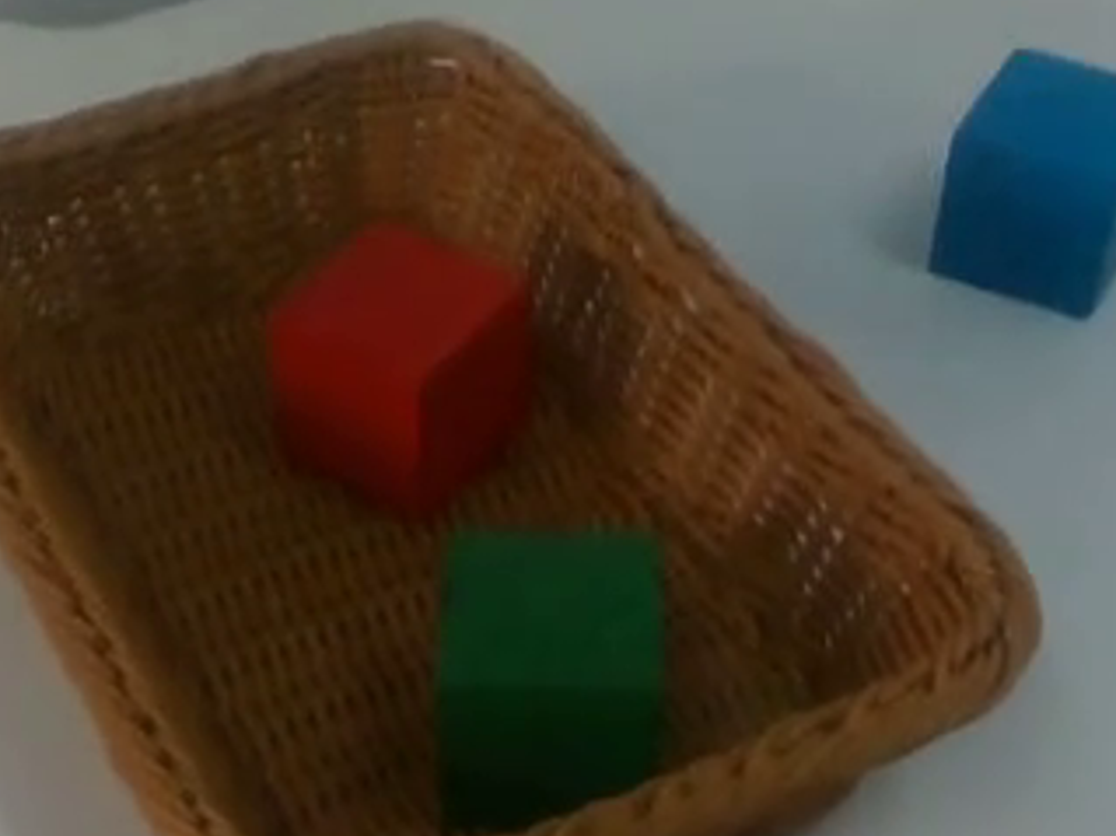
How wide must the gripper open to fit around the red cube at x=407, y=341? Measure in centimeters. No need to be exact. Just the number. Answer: 7
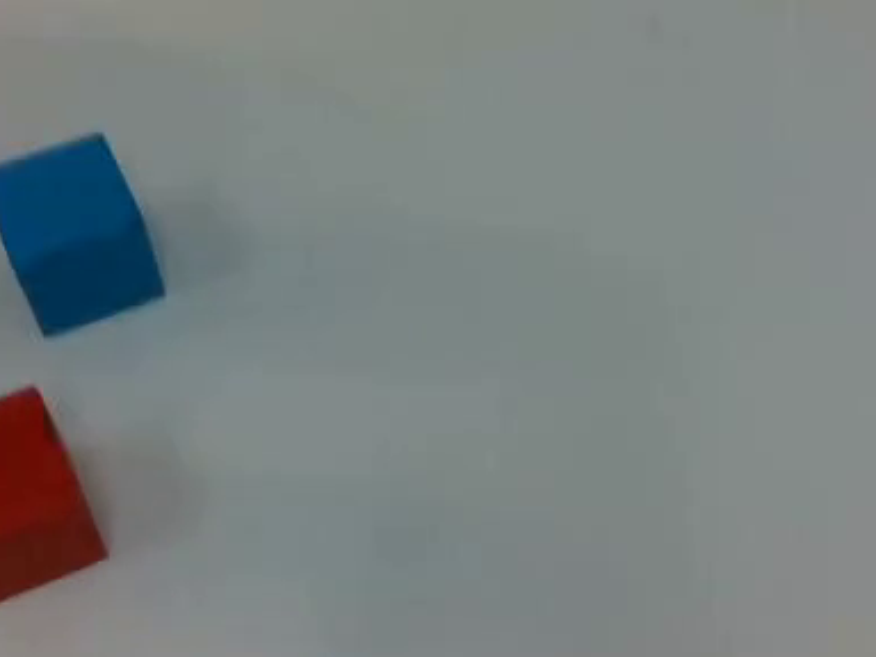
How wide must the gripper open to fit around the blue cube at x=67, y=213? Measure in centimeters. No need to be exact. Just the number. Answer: 5
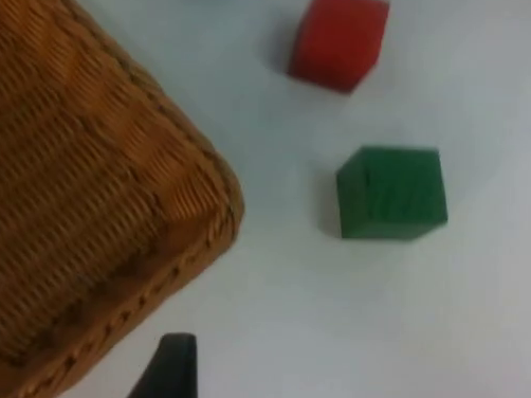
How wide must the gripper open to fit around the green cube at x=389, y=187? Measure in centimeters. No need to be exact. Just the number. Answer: 7
